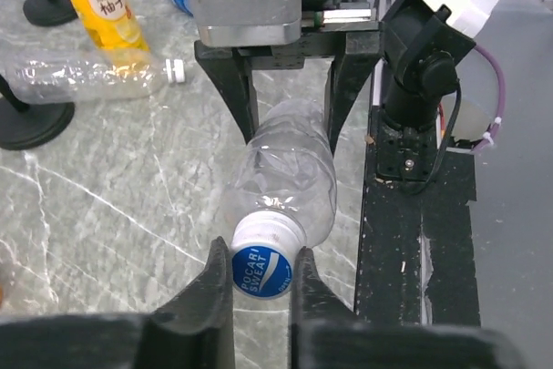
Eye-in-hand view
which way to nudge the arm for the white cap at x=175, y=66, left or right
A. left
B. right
A.
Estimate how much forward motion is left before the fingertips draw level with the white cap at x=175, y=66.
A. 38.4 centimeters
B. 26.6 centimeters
A.
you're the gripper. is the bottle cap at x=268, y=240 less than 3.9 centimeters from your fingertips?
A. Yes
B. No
A.
